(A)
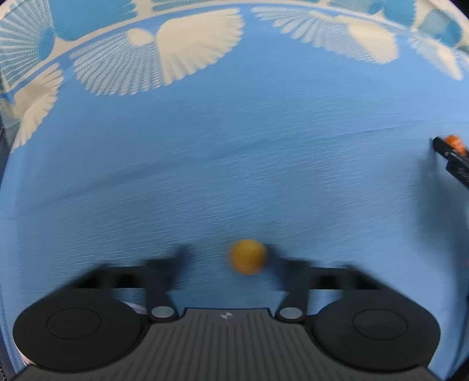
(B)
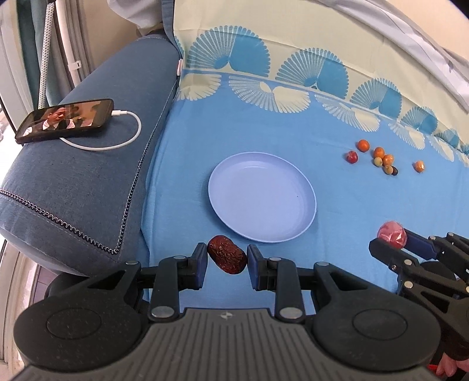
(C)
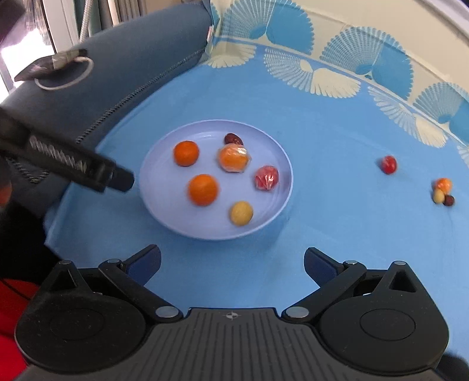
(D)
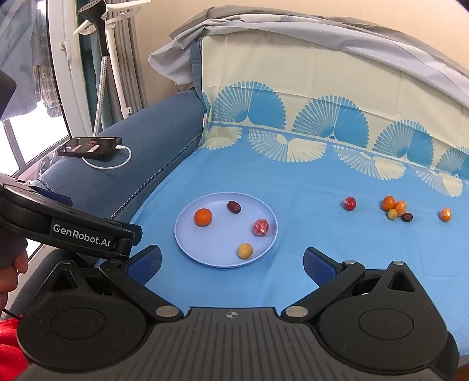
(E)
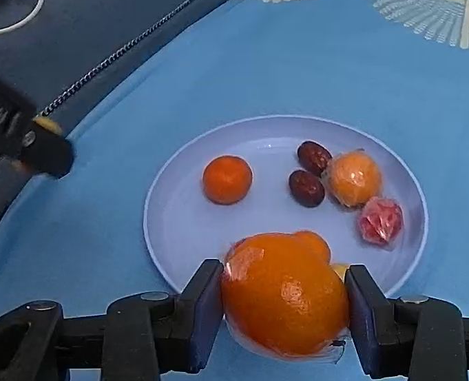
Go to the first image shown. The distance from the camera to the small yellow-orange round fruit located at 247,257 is 147 mm.
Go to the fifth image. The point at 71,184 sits 409 mm from the camera.
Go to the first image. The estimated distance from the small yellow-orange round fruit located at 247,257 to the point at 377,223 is 118 mm.
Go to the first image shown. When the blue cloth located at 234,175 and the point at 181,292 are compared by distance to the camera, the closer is the point at 181,292.
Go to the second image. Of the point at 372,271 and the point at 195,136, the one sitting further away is the point at 195,136.
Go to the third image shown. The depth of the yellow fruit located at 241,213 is 243 mm.
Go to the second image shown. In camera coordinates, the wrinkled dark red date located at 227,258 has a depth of 135 mm.
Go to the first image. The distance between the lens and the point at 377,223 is 156 mm.
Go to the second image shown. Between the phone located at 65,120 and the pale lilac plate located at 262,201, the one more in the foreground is the phone.
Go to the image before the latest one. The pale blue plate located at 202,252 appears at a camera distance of 384 mm.
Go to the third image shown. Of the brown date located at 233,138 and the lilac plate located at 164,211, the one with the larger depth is the brown date.
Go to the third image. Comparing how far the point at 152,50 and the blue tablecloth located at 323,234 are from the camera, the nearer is the blue tablecloth located at 323,234.
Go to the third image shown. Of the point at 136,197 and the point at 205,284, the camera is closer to the point at 205,284.
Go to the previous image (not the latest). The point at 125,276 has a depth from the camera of 74 mm.
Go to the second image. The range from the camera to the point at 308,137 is 525 mm.
